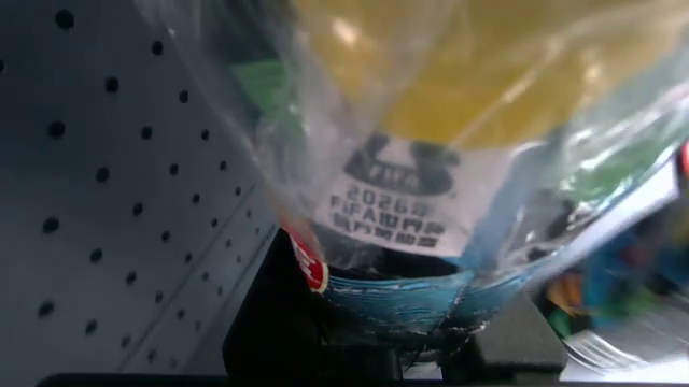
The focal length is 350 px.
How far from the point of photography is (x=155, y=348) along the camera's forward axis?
198mm

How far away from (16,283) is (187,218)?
0.078 metres

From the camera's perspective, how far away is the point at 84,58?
0.125 meters

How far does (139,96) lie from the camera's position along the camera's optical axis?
0.148 metres

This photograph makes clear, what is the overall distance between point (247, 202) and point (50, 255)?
0.120 metres

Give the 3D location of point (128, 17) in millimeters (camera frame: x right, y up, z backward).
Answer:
(-83, 69, -135)

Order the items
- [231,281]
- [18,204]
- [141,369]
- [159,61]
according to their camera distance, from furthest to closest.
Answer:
1. [231,281]
2. [141,369]
3. [159,61]
4. [18,204]

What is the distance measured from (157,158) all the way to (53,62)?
5.6 centimetres

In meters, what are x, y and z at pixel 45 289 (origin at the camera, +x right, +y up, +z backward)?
(-0.116, -0.036, -0.135)

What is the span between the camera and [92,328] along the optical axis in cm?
16.0

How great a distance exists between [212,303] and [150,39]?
16.5 centimetres

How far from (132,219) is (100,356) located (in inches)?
2.69

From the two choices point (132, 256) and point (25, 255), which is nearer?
point (25, 255)

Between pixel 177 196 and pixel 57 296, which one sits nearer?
pixel 57 296

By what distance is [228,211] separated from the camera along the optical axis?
226 mm

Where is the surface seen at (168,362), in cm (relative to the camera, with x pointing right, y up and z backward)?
(-10.7, -10.0, -21.1)

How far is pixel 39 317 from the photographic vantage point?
136 mm

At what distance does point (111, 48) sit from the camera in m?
0.132

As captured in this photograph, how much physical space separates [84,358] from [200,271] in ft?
0.232

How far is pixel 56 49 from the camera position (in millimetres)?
116

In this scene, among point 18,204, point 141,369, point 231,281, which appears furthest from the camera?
point 231,281

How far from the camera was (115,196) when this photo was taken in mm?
151
